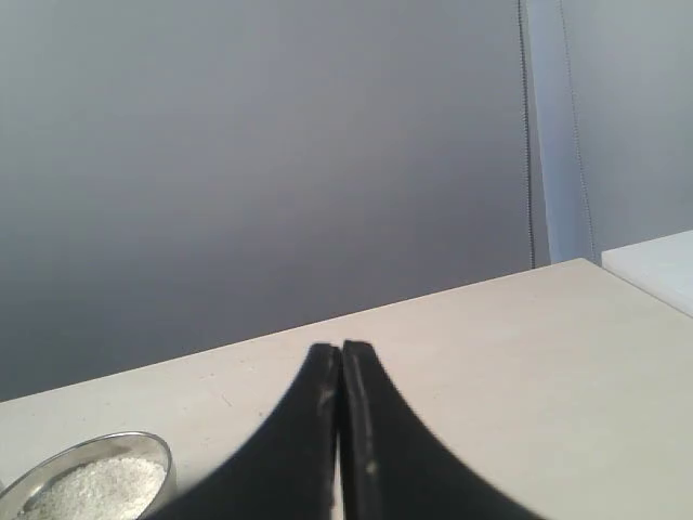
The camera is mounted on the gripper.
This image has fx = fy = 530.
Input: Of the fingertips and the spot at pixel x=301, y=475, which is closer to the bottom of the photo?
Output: the spot at pixel x=301, y=475
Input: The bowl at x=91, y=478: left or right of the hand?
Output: left
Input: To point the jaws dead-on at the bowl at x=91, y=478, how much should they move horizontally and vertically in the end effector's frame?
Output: 0.203 m left, 0.264 m down
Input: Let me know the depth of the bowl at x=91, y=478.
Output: 0.438 m
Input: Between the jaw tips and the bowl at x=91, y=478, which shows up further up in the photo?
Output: the jaw tips
